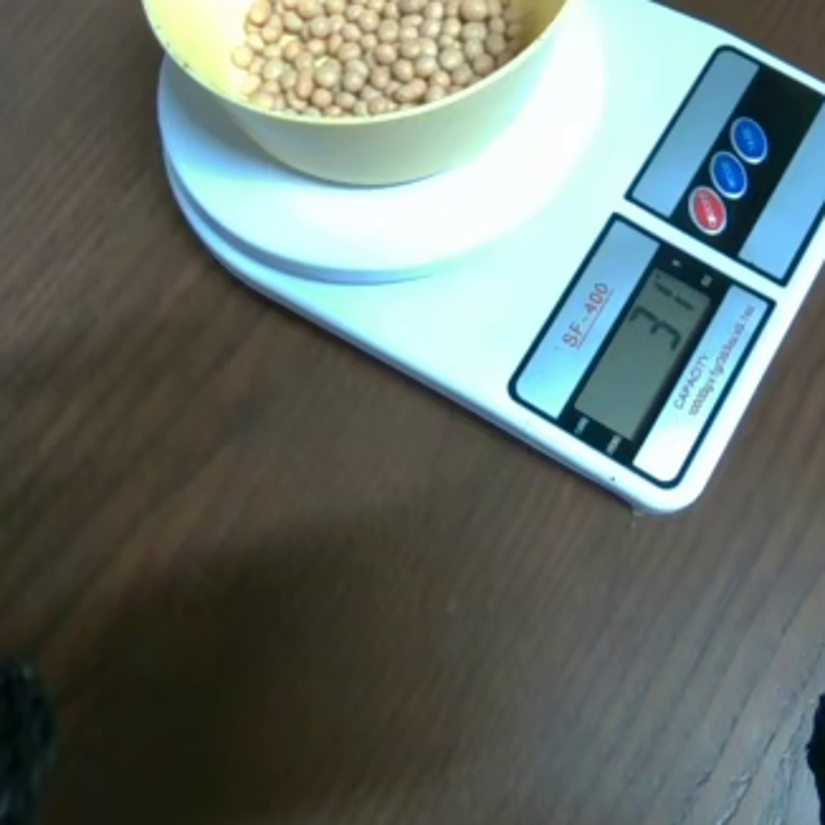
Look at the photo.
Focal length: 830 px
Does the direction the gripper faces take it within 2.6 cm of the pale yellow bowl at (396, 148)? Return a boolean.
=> false
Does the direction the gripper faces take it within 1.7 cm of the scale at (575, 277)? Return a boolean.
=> false
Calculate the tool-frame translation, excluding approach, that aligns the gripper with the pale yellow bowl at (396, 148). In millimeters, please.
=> left 10 mm / up 41 mm
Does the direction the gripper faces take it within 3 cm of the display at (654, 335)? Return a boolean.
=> false
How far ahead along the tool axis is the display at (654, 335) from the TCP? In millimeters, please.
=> 157 mm
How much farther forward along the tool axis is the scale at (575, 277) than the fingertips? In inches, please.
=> 6.7 in
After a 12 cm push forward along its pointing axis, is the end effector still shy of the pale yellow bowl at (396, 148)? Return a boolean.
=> true
